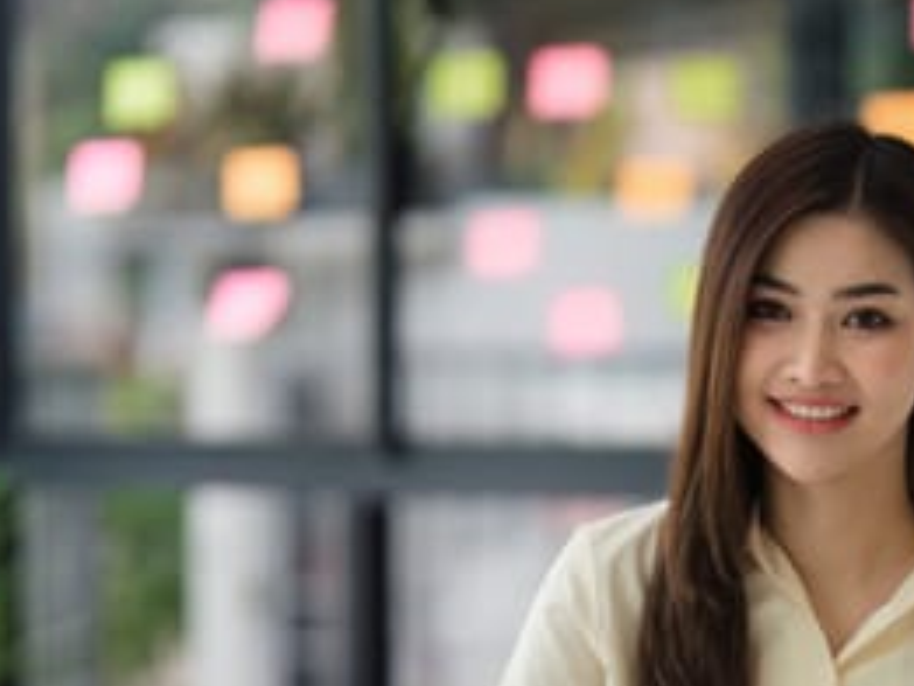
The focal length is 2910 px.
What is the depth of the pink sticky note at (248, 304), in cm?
426.6
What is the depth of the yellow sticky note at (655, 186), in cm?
406.6
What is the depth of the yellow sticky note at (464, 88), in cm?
414.8
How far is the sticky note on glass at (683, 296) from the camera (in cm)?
407.0
